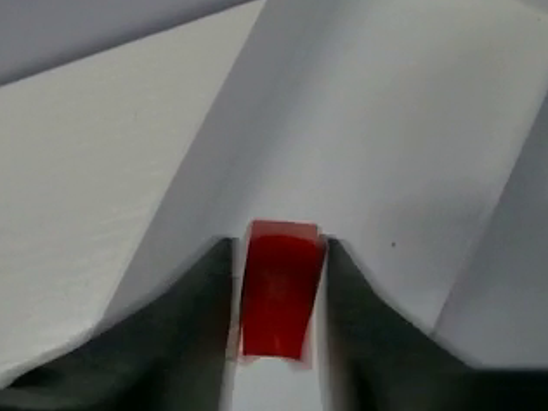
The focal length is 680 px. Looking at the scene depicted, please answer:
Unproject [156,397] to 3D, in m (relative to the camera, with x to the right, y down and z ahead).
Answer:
(-0.013, 0.022, 0.079)

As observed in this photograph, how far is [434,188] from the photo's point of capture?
0.21 metres

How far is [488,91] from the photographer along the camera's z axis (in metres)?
0.21

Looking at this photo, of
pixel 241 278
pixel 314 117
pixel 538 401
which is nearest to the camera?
pixel 538 401

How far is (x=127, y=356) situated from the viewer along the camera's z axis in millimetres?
86

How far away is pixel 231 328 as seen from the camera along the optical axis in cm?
14.6

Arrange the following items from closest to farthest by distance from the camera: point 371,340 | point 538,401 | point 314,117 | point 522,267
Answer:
point 538,401 → point 371,340 → point 522,267 → point 314,117

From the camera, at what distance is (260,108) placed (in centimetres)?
22.3

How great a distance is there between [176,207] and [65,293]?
0.06m

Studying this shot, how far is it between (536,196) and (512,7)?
0.06m

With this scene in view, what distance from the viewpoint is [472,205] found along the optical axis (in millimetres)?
208

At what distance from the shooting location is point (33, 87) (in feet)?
0.83

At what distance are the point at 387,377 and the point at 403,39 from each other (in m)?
0.16

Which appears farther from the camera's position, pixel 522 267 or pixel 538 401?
pixel 522 267

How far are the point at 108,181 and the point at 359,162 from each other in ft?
0.29

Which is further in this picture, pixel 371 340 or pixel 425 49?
pixel 425 49

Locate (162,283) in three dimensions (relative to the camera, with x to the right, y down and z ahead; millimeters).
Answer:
(-36, 25, 223)

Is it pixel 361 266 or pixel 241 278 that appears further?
pixel 361 266

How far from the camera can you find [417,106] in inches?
8.48

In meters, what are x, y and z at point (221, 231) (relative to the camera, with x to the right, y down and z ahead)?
(-0.017, 0.008, 0.229)

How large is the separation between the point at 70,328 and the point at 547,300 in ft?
0.52

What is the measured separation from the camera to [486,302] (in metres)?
0.21

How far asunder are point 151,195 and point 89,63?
0.184ft
